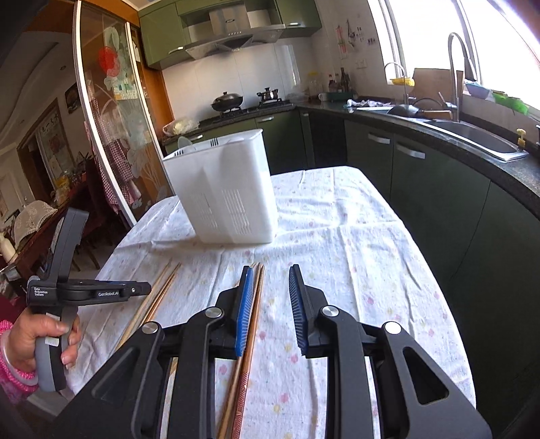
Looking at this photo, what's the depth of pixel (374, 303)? ~19.1 centimetres
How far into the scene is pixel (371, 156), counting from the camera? ~77.5 centimetres
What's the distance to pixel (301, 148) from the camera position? ~186.1 centimetres
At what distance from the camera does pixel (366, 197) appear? ~35.9 centimetres
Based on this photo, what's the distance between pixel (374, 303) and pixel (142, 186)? ~152.9 centimetres
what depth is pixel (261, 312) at ~21.7 centimetres
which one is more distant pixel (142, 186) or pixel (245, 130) pixel (245, 130)
